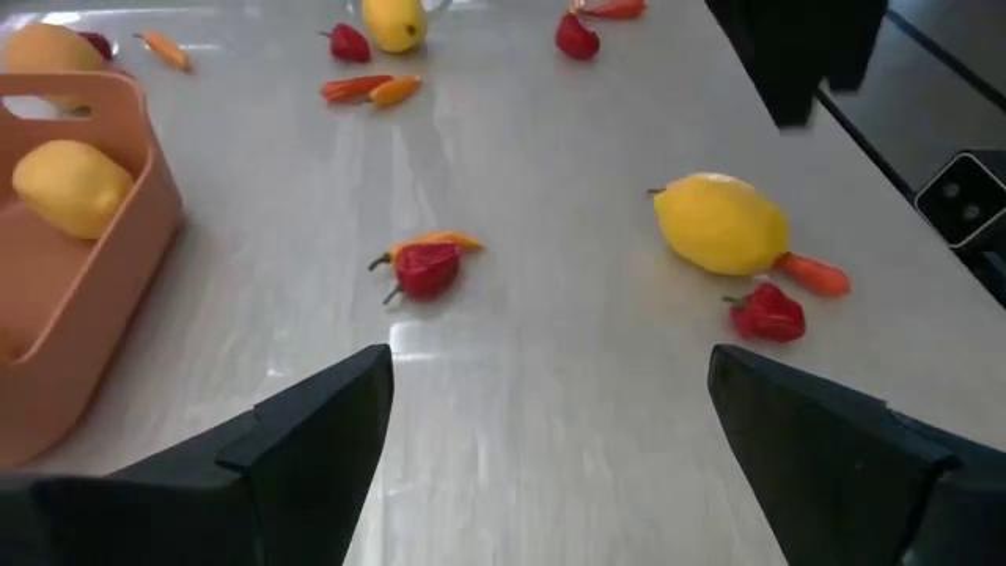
Suppose the right side of the image were blacked out. Would the shallow orange plastic bin at (54,274) be hidden?
A: yes B: no
B
Which direction, as seen by the camera, would carry the red pepper at (766,313) away from the fruit at (71,183) rather than toward it: left or right?
A: left B: right
B
Does the right half of the photo contain more or less of the red pepper at (766,313) than the left half?
A: more B: less
A
